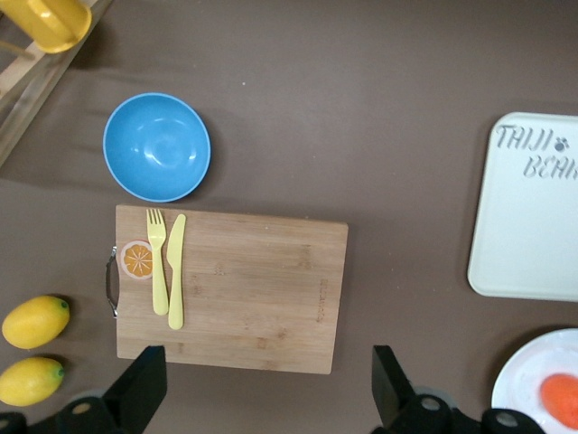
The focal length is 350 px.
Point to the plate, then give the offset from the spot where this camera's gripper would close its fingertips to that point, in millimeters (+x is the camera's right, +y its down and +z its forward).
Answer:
(533,384), offset (393, 197, 386)

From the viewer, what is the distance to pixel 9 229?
50.8 cm

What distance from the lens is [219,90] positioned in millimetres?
476

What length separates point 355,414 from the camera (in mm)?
566

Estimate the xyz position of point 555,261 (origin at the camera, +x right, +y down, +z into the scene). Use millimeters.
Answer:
(395, 61, 518)

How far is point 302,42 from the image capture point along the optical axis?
466 millimetres

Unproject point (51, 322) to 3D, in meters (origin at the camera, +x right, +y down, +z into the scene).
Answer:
(-0.340, 0.144, 0.491)

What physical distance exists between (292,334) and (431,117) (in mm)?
370

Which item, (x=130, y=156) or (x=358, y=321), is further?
(x=358, y=321)

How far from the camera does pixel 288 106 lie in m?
0.481

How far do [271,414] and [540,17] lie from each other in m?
0.696

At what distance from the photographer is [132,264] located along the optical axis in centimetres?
50.2

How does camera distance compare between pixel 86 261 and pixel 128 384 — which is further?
pixel 86 261

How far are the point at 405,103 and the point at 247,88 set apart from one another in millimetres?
218

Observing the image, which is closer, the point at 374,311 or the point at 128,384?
the point at 128,384

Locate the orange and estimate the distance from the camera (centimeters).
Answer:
[562, 399], 52.1 centimeters

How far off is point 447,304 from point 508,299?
0.094 meters

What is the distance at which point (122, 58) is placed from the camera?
467 millimetres

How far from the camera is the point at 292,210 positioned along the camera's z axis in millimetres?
507
